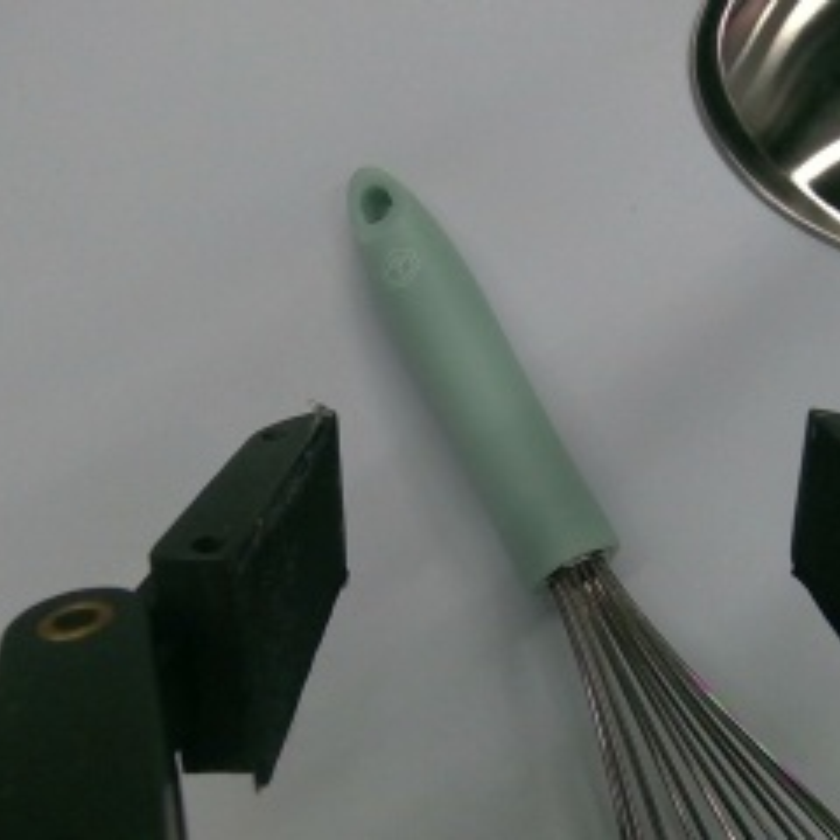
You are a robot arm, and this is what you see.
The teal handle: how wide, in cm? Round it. 2 centimeters
